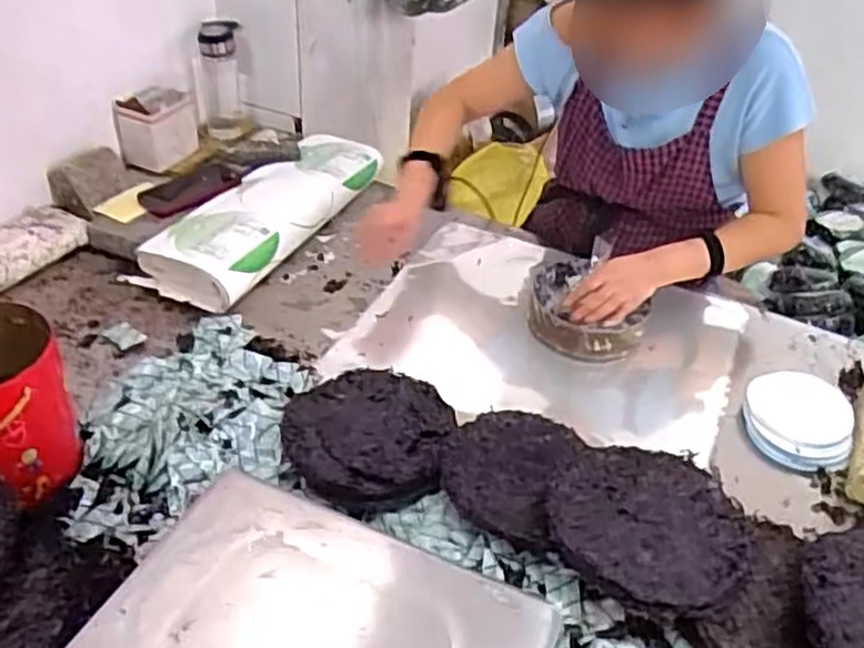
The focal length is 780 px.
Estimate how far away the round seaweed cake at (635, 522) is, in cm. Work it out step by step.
Opposite edges: (548, 531), (748, 531)
True size ~ 20.5 cm
Size in pixels = 748 - 548 = 200 px
Depth = focal length * true size / size in pixels = 780 * 20.5 / 200 = 80.0 cm
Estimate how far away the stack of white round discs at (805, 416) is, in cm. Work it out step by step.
Opposite edges: (743, 418), (855, 418)
True size ~ 14.9 cm
Size in pixels = 855 - 743 = 112 px
Depth = focal length * true size / size in pixels = 780 * 14.9 / 112 = 103.8 cm
